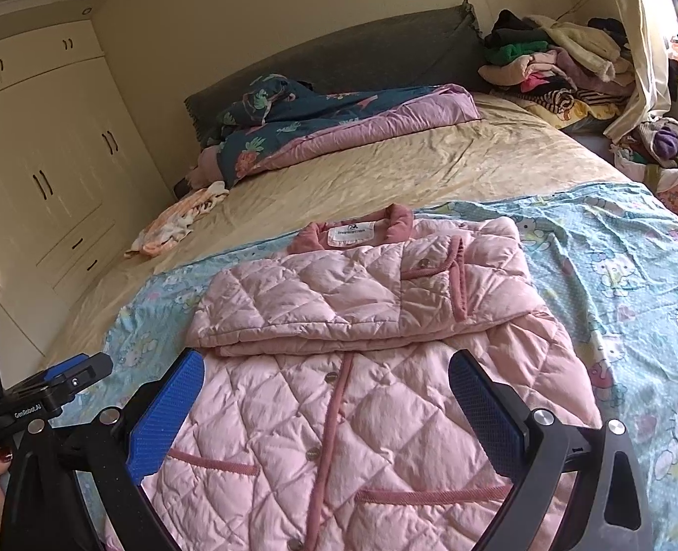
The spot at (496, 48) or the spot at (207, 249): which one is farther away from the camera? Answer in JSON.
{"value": "spot at (496, 48)"}
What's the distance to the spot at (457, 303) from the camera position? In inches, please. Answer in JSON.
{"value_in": 12.1}
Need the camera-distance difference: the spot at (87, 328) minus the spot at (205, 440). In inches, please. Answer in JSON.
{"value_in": 17.0}
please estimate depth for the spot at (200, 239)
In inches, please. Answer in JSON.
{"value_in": 37.4}
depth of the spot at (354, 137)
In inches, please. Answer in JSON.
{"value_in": 45.5}
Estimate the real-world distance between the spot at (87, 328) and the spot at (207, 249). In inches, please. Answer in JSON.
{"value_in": 20.3}
